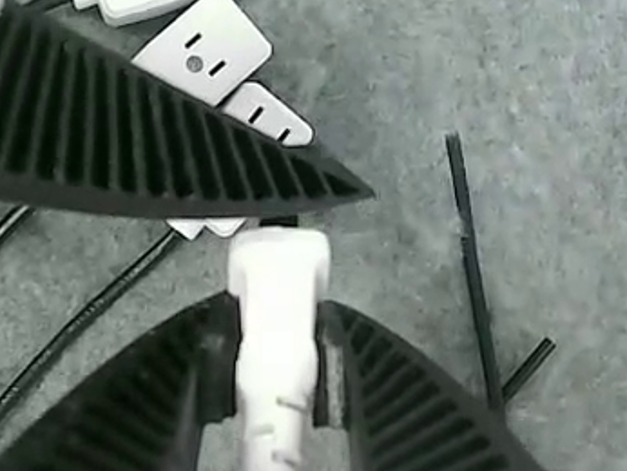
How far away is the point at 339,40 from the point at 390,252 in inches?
3.30

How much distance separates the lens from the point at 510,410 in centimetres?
32.7

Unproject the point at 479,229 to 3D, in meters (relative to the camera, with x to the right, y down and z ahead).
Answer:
(0.066, -0.003, 0.325)

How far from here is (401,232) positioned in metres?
0.316

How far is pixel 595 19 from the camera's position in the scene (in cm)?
34.0

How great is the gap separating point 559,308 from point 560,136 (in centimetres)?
7.1

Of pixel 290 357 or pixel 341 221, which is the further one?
pixel 341 221

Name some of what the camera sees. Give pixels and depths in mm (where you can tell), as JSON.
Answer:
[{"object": "socket", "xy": [267, 118]}, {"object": "plug", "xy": [278, 375], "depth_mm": 122}]

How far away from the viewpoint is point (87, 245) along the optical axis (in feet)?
0.933

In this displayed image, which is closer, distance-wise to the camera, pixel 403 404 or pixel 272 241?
pixel 403 404

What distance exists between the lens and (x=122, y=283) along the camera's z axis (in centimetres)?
28.4

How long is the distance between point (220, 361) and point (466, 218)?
0.714ft

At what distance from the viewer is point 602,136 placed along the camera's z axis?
0.342m

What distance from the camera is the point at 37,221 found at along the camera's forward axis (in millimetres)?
281

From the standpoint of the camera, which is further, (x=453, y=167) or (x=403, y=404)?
(x=453, y=167)

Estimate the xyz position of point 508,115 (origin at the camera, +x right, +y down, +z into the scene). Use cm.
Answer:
(8.0, -4.9, 32.9)

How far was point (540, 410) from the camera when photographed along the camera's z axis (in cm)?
33.2

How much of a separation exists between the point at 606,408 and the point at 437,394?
260mm
